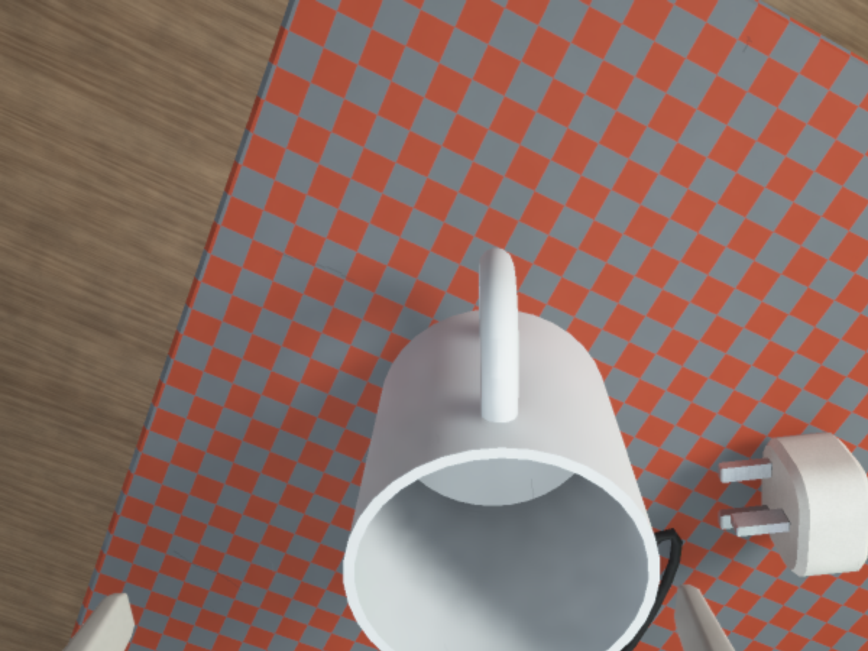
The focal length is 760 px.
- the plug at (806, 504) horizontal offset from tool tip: right: 12.5 cm
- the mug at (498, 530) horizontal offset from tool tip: right: 2.3 cm
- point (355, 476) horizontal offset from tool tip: left: 3.4 cm
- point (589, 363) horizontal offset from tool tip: right: 5.3 cm
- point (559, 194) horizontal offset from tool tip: right: 4.1 cm
